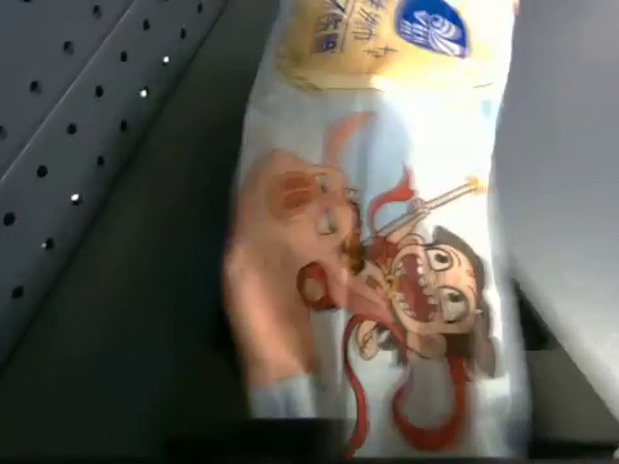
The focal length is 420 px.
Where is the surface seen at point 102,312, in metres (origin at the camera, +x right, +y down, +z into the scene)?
(-0.099, 0.039, 0.206)

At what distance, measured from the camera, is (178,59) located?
0.26m

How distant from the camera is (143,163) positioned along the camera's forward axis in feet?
0.78

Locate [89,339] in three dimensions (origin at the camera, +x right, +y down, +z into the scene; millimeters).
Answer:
(-103, 50, 201)

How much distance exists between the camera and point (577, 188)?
0.600 ft

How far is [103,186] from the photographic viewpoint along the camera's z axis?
0.758 ft

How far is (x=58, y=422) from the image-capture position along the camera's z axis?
18.8cm

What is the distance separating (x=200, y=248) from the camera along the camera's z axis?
214 mm

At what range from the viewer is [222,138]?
0.24 meters

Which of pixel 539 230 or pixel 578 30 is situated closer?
pixel 539 230

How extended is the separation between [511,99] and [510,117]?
1.2 cm

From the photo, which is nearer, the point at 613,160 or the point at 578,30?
the point at 613,160

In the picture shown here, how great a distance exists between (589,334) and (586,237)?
0.04 metres

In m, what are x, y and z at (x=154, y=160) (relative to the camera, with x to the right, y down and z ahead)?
(-0.086, -0.040, 0.239)

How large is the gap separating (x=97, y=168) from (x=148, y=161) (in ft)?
0.09

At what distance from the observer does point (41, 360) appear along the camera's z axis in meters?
0.20

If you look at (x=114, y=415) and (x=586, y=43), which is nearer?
(x=114, y=415)

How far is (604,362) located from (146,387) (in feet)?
0.62

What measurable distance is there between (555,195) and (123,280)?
208 millimetres

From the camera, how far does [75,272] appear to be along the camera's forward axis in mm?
216

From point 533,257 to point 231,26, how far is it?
23.5cm
